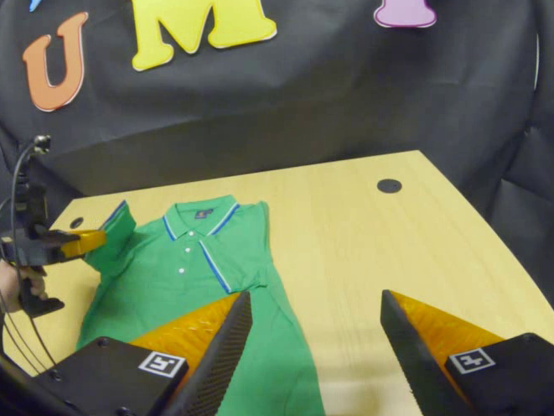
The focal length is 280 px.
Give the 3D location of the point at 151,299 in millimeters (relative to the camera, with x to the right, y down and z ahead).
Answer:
(-210, 173, 390)

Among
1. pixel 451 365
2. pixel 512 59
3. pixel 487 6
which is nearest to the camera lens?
pixel 451 365

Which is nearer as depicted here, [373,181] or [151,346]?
[151,346]

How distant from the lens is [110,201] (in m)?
0.704

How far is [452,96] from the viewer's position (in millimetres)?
497

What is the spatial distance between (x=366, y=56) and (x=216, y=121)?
37.3cm

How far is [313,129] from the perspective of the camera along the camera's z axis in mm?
602

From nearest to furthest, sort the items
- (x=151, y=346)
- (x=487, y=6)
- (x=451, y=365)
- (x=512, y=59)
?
1. (x=451, y=365)
2. (x=151, y=346)
3. (x=487, y=6)
4. (x=512, y=59)

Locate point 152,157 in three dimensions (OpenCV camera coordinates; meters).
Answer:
(-0.335, -0.142, 0.652)

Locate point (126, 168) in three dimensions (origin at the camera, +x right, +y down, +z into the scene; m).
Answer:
(-0.428, -0.114, 0.674)

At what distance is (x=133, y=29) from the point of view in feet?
1.426

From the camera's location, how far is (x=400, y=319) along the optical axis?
0.108m

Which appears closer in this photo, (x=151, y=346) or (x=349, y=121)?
(x=151, y=346)

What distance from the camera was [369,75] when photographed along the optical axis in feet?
1.618

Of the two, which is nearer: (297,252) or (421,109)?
(297,252)

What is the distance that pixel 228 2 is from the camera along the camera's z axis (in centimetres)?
40.4

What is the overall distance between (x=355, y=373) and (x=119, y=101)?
76.3cm

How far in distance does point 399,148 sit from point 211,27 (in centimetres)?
56.4

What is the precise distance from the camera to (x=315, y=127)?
596 mm

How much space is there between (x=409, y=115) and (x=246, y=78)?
392 millimetres

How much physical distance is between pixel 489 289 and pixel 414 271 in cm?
12.2

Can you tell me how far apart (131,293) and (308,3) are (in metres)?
0.708

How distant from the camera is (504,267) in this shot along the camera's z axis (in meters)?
0.293
